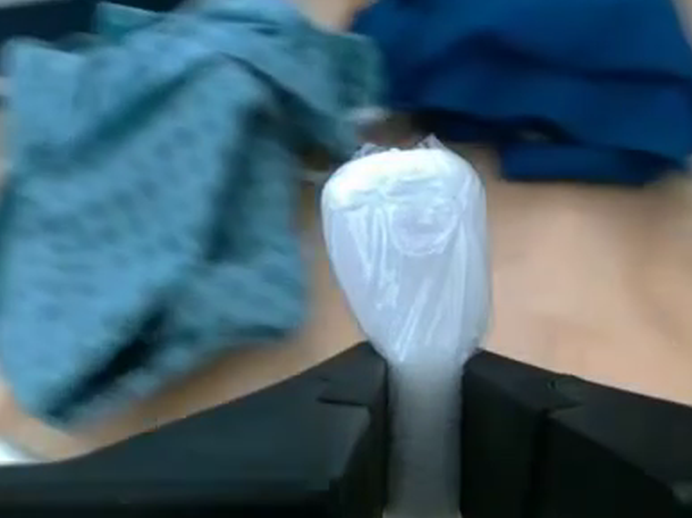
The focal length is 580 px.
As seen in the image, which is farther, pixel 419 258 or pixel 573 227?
pixel 573 227

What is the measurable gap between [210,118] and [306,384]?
23.0cm

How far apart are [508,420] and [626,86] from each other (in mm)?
329

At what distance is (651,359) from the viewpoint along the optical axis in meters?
0.271

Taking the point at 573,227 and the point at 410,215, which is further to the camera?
the point at 573,227

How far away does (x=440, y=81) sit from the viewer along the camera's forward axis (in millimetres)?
365

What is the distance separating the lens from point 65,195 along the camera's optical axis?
29.1 centimetres

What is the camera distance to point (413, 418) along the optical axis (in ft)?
0.298

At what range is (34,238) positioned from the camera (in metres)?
0.291

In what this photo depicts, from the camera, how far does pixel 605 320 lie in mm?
290

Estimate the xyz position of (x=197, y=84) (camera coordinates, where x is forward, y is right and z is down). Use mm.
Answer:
(284, -72, -84)

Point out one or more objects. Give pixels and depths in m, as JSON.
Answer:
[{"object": "white roll", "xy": [408, 268], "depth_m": 0.093}]

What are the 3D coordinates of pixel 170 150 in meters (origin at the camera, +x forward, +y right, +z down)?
(0.280, -0.084, -0.052)

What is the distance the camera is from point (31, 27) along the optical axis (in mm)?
442

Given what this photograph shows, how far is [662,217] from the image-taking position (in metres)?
0.330

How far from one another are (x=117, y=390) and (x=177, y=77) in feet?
0.497

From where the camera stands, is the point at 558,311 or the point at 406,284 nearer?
the point at 406,284

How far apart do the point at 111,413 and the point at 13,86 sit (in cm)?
19.0
